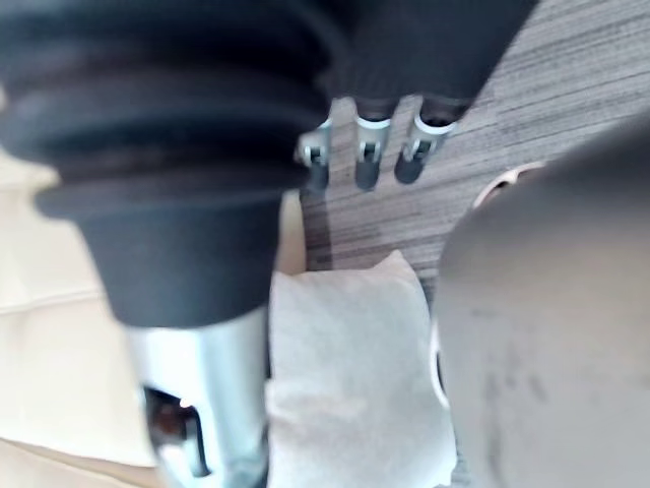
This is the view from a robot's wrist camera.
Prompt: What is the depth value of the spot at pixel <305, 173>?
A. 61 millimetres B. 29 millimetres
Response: A

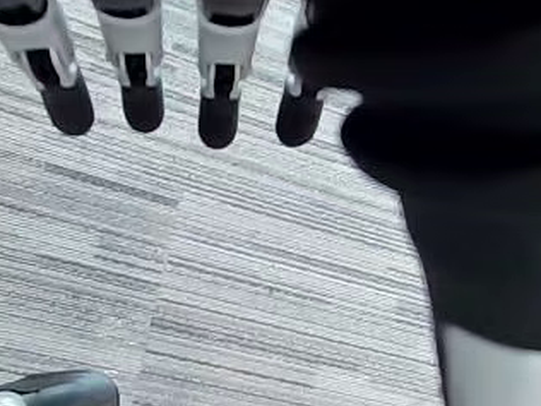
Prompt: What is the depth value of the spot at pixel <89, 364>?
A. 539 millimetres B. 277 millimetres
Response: A

